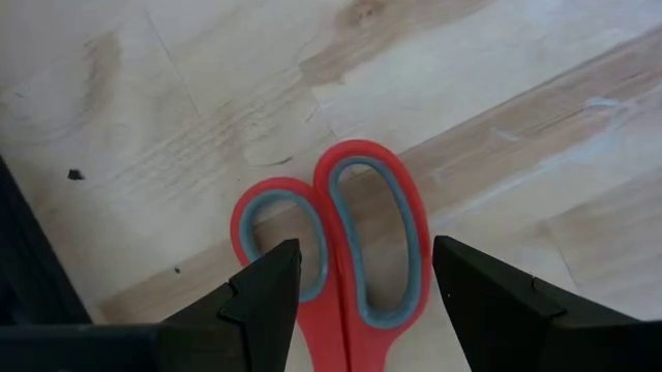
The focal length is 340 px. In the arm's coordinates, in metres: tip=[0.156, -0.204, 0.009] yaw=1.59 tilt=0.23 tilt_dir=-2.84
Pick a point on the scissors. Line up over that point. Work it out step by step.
Scissors: pixel (350, 331)
Where the gripper would land: (364, 236)
Gap right in the image ≈ -0.005 m
Gap up in the image ≈ -0.035 m
Image right, in the arm's axes = (cos(yaw), sin(yaw)) = (cos(1.59), sin(1.59)) = (-0.019, 1.000)
Image up, in the arm's axes = (-sin(yaw), cos(yaw)) = (-1.000, -0.019)
Move = gap right × image right + gap up × image up = -0.005 × (-0.019, 1.000) + (-0.035) × (-1.000, -0.019) = (0.035, -0.004) m
New position = tip + move = (0.156, -0.204) + (0.035, -0.004) = (0.191, -0.208) m
Length of the move = √(0.035² + (-0.004)²) = 0.035 m
Already lined up (within 0.02 m)? 0.035 ≥ 0.02, so no
